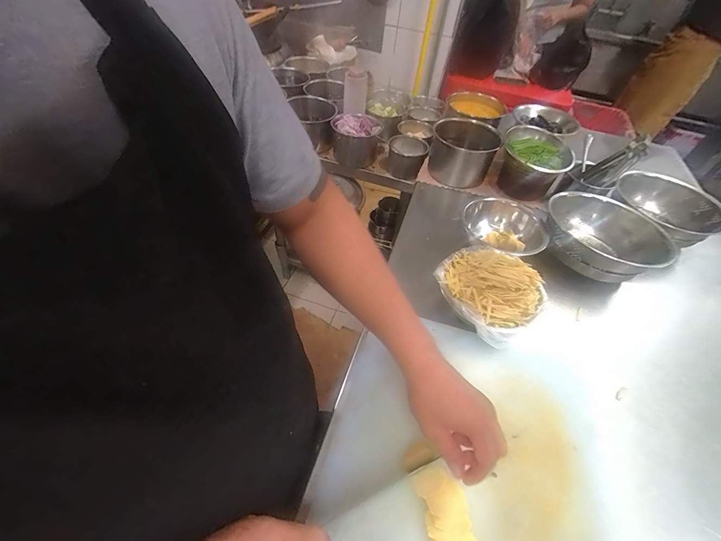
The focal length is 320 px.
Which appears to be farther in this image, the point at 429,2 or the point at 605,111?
the point at 605,111

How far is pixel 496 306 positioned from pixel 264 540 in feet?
1.308

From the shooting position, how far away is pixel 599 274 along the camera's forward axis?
23.58 inches

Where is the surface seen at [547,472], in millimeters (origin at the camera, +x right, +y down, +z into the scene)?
(236, 255, 399)

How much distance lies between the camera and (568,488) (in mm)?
391

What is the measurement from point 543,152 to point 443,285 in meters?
0.531

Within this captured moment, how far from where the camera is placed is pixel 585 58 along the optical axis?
5.281ft

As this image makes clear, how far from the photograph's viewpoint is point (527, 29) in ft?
5.918

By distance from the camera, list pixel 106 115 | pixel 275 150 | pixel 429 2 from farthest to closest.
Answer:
pixel 429 2
pixel 275 150
pixel 106 115

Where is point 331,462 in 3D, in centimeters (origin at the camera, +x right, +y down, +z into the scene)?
(-3.5, 23.3, 38.5)

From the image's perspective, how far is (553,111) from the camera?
893mm

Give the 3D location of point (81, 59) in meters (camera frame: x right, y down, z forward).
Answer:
(-0.125, -0.094, 0.142)

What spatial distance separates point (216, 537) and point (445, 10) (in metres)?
2.050

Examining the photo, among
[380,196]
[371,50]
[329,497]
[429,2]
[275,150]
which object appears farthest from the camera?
[371,50]

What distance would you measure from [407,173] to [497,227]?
0.362 m

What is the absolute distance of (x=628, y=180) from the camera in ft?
2.643

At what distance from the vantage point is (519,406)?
0.445m

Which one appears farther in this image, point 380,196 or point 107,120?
point 380,196

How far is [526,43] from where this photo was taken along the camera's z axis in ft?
5.868

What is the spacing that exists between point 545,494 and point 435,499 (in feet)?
0.466

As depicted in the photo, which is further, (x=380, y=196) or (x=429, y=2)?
(x=429, y=2)

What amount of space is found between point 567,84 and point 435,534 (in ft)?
6.995

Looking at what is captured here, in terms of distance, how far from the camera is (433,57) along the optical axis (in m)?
1.665
